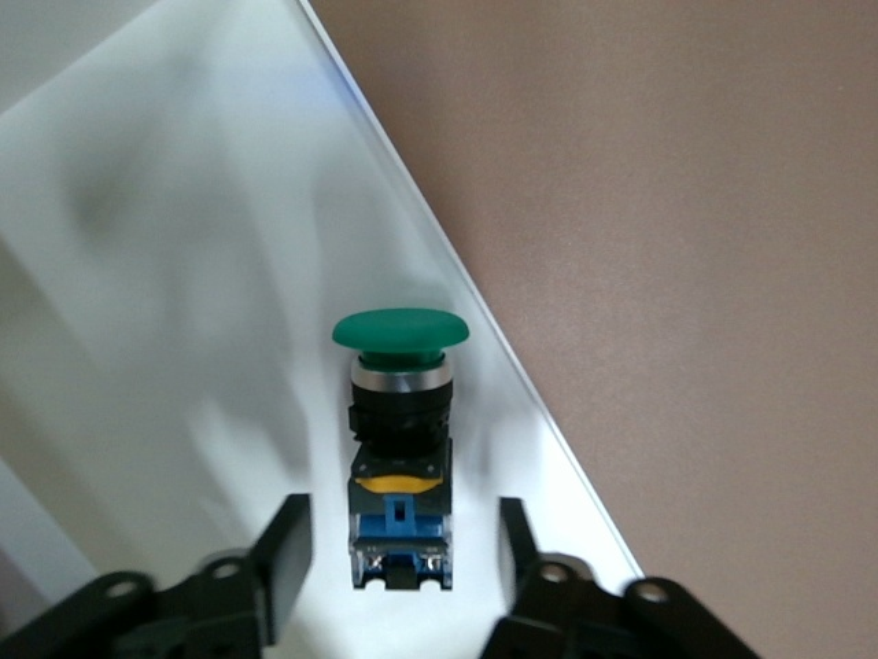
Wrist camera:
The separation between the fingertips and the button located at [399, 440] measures 3 centimeters.
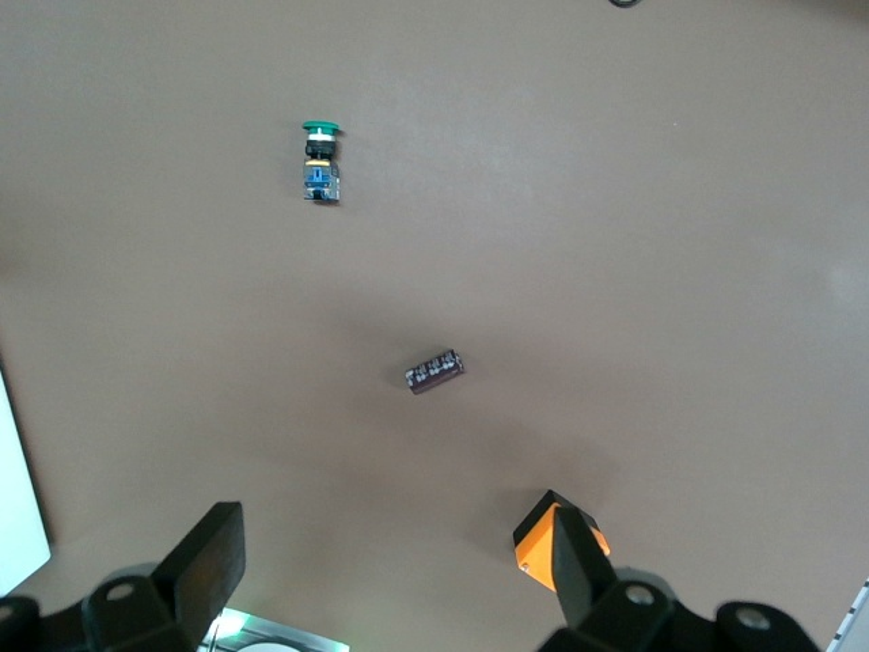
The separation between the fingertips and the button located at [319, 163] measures 44 centimeters.
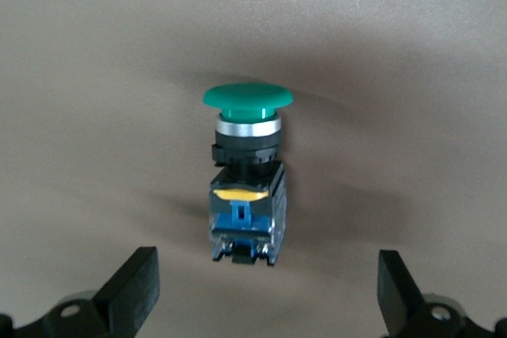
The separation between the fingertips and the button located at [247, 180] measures 4 centimeters.
